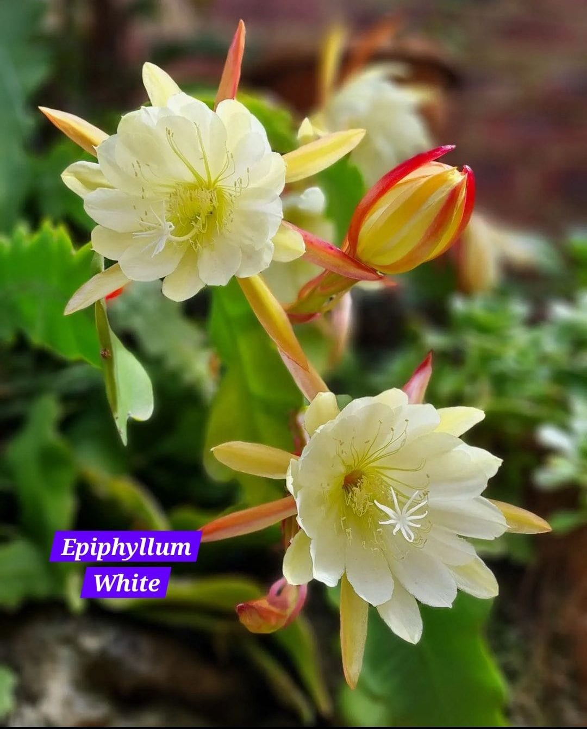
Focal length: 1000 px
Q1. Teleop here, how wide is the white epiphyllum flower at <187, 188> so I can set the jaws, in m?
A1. 0.128 m.

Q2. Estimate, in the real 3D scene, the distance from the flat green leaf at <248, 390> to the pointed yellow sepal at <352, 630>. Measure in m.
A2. 0.157 m.

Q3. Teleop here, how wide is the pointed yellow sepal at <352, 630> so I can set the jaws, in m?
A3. 0.011 m.

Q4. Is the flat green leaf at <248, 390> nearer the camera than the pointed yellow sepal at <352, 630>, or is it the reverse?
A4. The pointed yellow sepal.

